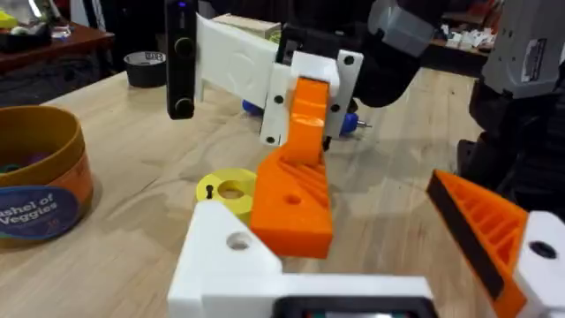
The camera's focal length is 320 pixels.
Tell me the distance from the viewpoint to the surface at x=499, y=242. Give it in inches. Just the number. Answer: 6.1
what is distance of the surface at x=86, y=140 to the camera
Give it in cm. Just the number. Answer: 49.8
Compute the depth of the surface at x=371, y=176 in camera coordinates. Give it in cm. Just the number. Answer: 47.3
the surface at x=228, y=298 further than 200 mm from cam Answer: No
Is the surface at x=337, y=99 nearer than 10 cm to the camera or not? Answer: No
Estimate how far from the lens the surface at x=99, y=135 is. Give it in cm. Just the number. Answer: 51.2
